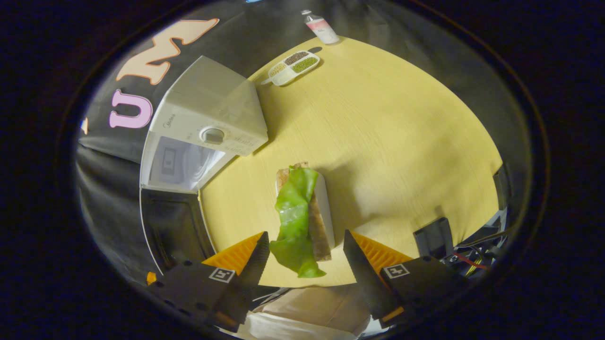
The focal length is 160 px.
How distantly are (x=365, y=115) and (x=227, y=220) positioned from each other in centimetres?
45.3

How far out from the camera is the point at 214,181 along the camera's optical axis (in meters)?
0.45

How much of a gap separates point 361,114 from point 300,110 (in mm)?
131

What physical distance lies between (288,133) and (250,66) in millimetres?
421

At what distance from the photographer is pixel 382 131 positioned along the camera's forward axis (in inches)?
8.38

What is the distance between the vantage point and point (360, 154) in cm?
22.9

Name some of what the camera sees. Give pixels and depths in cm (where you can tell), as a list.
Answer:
- bottle (320, 27)
- black stand (432, 236)
- microwave (212, 108): 19.2 cm

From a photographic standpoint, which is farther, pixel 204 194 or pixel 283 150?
pixel 204 194

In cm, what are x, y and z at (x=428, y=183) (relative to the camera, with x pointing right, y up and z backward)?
(18.7, -1.6, -16.7)

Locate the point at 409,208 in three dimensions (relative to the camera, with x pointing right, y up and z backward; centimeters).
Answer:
(15.8, -5.8, -17.9)

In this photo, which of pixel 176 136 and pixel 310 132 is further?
pixel 310 132

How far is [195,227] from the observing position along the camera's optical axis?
1.338 ft

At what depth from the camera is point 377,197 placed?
207 millimetres

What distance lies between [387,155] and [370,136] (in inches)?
1.78

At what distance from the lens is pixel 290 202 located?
13.4cm

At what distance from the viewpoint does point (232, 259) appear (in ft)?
0.28

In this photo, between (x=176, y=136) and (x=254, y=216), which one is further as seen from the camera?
(x=254, y=216)

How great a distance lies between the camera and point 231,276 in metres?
0.06
